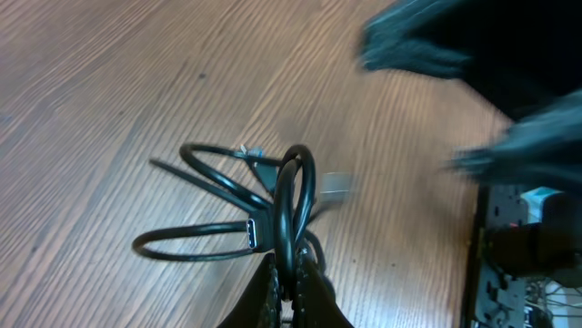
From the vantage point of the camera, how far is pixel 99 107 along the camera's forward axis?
36.7 centimetres

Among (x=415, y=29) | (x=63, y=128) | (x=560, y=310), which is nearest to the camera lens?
(x=415, y=29)

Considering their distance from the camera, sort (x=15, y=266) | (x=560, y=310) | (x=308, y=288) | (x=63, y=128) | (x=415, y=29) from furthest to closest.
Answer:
1. (x=560, y=310)
2. (x=63, y=128)
3. (x=15, y=266)
4. (x=415, y=29)
5. (x=308, y=288)

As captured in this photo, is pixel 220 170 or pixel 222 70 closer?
pixel 220 170

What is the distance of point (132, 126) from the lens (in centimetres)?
36.8

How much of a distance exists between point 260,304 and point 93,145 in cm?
36.9

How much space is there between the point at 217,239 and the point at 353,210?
18.0 centimetres

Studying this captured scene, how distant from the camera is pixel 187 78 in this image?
1.355 feet

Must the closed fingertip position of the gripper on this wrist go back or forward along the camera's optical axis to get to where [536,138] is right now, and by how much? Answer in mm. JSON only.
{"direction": "back", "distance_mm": 18}

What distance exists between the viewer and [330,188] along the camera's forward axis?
1.323 ft

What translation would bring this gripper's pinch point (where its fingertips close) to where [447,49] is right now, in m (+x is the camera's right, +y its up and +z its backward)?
(0.072, 0.086, -0.039)

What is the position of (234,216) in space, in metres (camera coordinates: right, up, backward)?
(-0.070, -0.063, -0.358)

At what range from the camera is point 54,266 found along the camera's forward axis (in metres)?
0.295

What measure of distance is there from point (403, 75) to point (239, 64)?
286 millimetres

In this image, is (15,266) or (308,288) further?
(15,266)

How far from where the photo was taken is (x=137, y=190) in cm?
34.1

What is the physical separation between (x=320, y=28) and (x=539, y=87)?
0.440 meters

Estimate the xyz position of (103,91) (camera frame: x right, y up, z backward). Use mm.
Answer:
(-242, 93, -376)

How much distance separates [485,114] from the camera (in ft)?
1.756

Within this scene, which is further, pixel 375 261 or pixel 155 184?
pixel 375 261

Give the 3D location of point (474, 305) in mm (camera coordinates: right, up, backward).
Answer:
(228, -176, -366)

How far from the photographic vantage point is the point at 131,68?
1.304 feet

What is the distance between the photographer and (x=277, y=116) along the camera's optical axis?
426 millimetres

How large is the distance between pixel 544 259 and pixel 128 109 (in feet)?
1.672

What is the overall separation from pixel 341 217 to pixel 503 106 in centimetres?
27.2

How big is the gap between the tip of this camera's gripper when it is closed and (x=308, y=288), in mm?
25

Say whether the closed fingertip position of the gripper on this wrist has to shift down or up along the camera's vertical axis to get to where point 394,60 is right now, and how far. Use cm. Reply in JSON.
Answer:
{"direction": "up", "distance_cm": 7.7}
